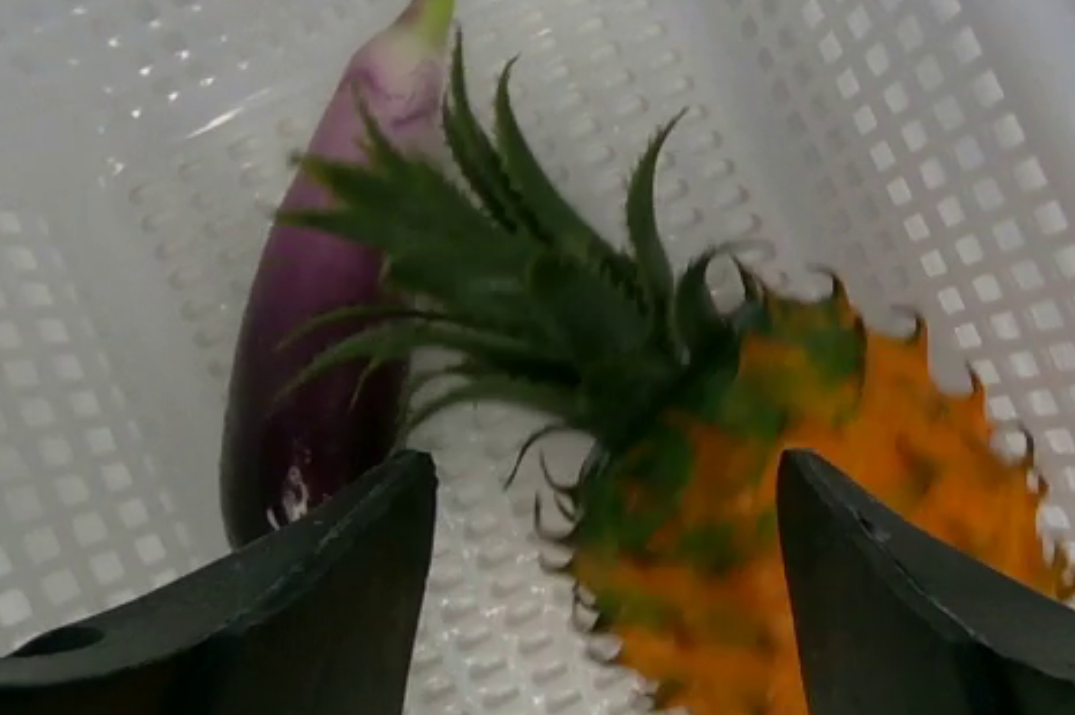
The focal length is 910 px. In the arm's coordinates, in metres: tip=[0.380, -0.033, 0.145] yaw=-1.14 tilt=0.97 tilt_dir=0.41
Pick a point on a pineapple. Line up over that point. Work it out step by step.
Pineapple: at (573, 326)
Spot straight below the gripper: (600, 460)
Error right in the picture ≈ -0.006 m
Error up in the picture ≈ 0.029 m
Picture right, in the arm's axes = (cos(yaw), sin(yaw)) = (cos(-1.14), sin(-1.14)) = (0.418, -0.909)
Picture up, in the arm's axes = (-sin(yaw), cos(yaw)) = (0.909, 0.418)
Move = error right × picture right + error up × picture up = -0.006 × (0.418, -0.909) + 0.029 × (0.909, 0.418) = (0.024, 0.018) m
New position = tip + move = (0.380, -0.033) + (0.024, 0.018) = (0.404, -0.015) m
Distance to move = √(0.024² + 0.018²) = 0.030 m
Lined up to begin with (within 0.02 m)? 0.030 ≥ 0.02, so no
